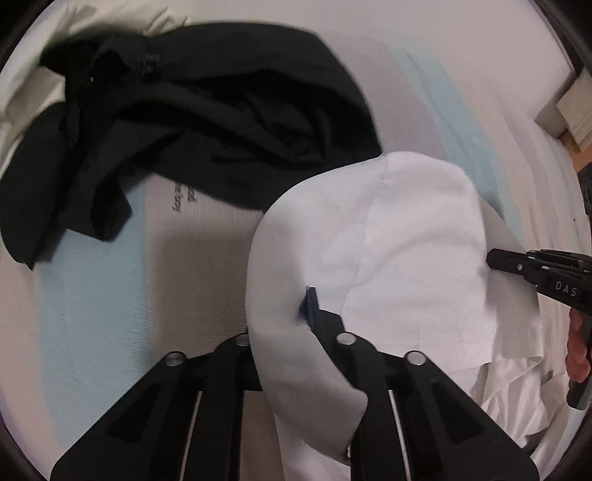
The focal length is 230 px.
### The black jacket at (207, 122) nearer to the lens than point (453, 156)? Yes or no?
Yes

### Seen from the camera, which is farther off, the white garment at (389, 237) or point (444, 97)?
Point (444, 97)

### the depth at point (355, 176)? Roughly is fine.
About 126 mm

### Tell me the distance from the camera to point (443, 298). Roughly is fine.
About 146 mm

